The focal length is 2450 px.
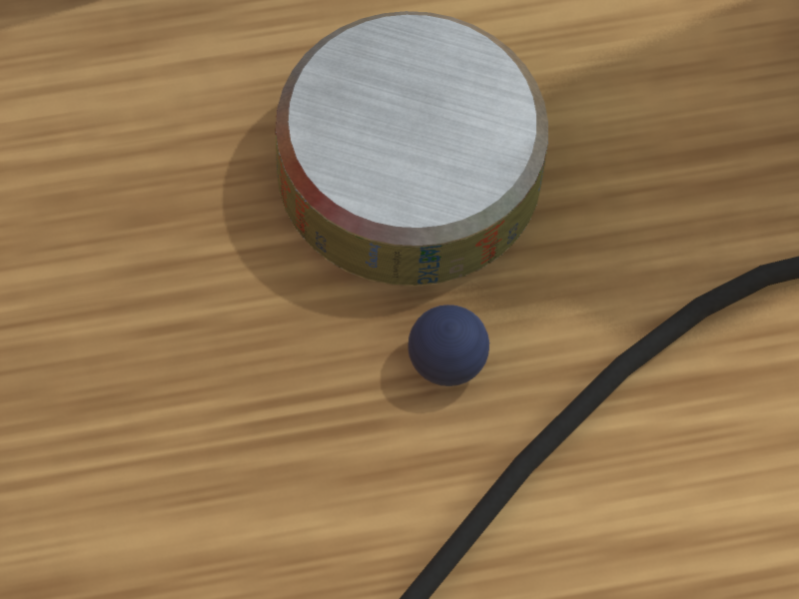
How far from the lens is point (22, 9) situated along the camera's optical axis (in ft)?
2.674

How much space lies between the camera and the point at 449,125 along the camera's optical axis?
0.758m

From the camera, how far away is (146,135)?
2.606ft

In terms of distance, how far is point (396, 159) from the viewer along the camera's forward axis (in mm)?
752

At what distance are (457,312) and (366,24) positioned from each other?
101 millimetres

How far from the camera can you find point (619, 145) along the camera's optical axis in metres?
0.798

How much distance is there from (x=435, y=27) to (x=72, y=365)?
0.511ft

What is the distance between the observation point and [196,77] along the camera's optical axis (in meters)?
0.805

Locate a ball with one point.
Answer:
[448, 345]

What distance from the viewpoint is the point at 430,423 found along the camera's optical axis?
751 mm

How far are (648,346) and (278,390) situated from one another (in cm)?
11.5

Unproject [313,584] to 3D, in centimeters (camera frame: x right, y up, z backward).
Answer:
(-2.6, -8.4, -72.6)

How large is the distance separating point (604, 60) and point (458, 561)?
0.610ft

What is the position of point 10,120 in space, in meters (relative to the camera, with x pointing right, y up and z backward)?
(-0.126, 0.058, -0.795)

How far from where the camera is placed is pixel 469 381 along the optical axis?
0.758 m
